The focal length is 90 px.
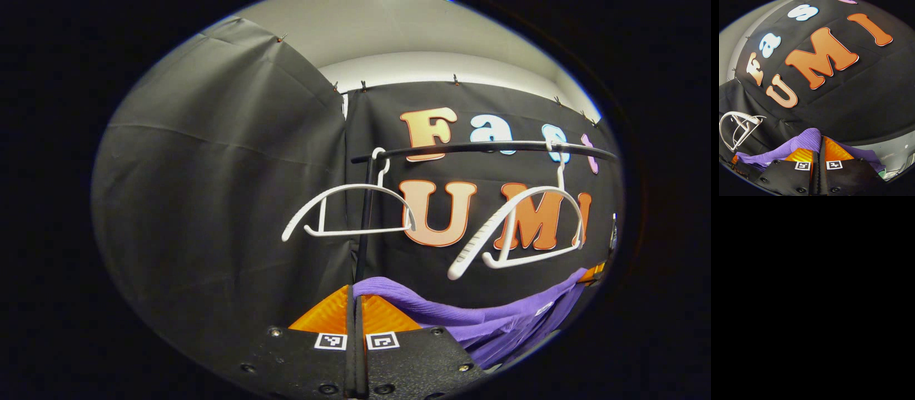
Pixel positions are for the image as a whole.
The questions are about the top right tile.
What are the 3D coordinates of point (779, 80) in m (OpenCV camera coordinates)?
(-0.309, -0.166, 0.646)

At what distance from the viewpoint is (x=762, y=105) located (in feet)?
3.058

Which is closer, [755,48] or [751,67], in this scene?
[755,48]

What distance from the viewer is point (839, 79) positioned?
0.526m

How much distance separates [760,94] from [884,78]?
1.144m

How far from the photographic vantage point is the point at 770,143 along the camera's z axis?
740 millimetres

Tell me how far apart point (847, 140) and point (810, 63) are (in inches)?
45.24

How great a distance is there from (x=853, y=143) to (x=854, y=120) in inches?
27.89

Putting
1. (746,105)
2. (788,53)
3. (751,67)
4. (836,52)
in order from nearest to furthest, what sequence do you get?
(836,52)
(788,53)
(751,67)
(746,105)

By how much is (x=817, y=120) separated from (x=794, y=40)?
2.621 feet

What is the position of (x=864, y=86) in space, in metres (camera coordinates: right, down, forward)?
(0.308, -0.090, 0.503)

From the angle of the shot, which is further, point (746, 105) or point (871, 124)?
point (746, 105)

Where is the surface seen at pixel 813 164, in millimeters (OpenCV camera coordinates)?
(-4, 77, 65)

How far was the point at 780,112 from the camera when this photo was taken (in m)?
0.911

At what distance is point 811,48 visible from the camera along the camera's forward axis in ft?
1.491

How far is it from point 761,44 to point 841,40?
0.673 meters

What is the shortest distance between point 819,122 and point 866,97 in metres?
0.522

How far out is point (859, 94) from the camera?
54.6cm

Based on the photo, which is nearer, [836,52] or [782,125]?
[836,52]

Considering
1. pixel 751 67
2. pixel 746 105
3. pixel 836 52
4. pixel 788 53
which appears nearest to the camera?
pixel 836 52

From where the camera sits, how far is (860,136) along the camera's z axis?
88.0 cm

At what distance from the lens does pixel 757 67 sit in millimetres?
648

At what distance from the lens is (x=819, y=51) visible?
17.80 inches
